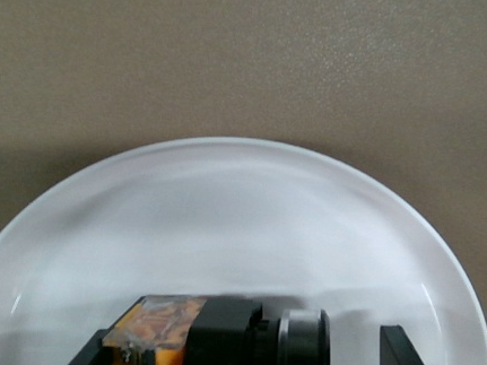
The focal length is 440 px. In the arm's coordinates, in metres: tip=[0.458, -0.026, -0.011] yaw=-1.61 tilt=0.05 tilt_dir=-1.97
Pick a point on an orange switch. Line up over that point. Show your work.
Orange switch: pixel (222, 361)
Spot straight below the gripper: (250, 335)
Gap right in the image ≈ -0.007 m
Gap up in the image ≈ 0.011 m (measured in the arm's xy plane; from this camera angle, the point appears below the landing spot)
Image right, in the arm's axes = (cos(yaw), sin(yaw)) = (cos(-1.61), sin(-1.61)) = (-0.039, -0.999)
Image up, in the arm's axes = (-sin(yaw), cos(yaw)) = (0.999, -0.039)
Move = gap right × image right + gap up × image up = -0.007 × (-0.039, -0.999) + 0.011 × (0.999, -0.039) = (0.011, 0.007) m
Target = tip + move = (0.458, -0.026) + (0.011, 0.007) = (0.469, -0.019) m
Length of the move = √(0.011² + 0.007²) = 0.013 m
Lined up already (within 0.02 m)? 0.013 < 0.02, so yes
